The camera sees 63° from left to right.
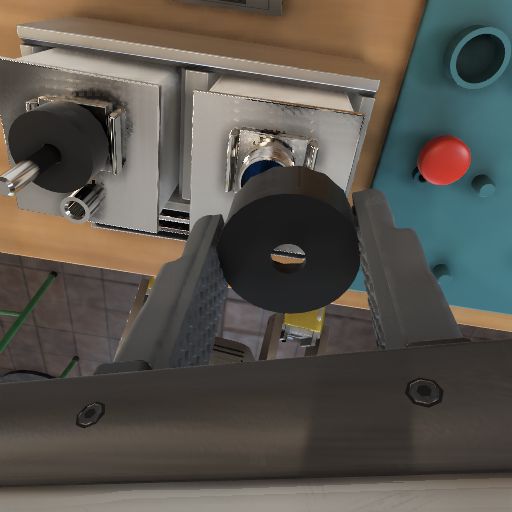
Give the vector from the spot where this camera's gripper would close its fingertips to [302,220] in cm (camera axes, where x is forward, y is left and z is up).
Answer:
(-2.6, -0.2, 0.0)

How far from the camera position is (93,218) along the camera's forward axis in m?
0.287

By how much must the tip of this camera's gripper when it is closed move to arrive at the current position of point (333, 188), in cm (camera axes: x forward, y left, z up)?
(-1.5, -1.3, 1.2)

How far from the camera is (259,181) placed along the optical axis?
0.450 feet

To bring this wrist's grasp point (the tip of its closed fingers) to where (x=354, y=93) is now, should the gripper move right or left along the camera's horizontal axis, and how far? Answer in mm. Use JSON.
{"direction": "right", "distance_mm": 56}

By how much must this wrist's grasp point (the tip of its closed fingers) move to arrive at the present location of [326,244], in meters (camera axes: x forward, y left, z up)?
(-0.022, -0.010, -0.007)

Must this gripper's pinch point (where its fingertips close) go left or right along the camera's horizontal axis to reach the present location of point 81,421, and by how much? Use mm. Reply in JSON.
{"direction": "left", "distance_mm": 40}

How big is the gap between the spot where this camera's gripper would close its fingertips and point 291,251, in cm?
13.6

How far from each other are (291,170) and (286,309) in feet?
0.156

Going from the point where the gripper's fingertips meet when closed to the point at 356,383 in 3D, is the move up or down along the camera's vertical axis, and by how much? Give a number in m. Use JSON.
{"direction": "down", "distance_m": 0.029}

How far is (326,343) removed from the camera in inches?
28.25

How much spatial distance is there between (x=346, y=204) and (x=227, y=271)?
0.045 metres

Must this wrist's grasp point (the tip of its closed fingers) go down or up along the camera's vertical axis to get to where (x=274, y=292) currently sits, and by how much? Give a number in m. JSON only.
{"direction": "down", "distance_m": 0.023}

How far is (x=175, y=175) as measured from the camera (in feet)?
1.066

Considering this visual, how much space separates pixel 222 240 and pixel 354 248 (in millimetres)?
42

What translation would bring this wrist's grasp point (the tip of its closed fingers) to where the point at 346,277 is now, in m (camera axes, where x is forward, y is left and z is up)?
(-0.016, -0.017, -0.018)

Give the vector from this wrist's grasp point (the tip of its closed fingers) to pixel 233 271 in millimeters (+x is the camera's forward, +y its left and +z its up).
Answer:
(-13, 20, -16)

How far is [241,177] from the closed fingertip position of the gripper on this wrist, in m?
0.086

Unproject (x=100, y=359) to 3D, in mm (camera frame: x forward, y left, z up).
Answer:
(1789, 667, -444)

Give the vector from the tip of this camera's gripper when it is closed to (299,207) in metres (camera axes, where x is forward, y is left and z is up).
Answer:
(-0.028, -0.001, 0.004)
